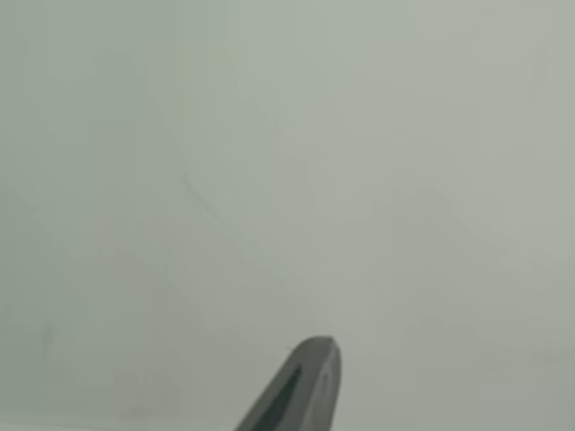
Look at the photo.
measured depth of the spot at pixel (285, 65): 60.8 cm
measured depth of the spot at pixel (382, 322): 66.3 cm
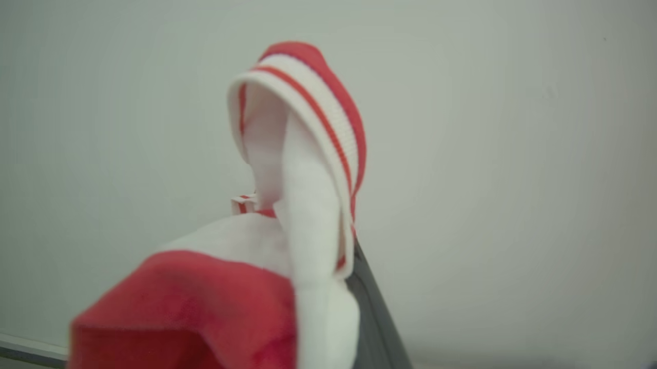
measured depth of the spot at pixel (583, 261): 42.7 cm
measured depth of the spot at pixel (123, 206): 38.2 cm
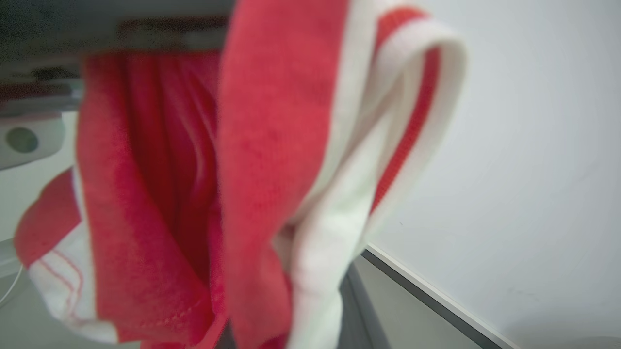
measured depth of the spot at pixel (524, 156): 42.1 cm
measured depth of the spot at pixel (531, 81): 38.2 cm
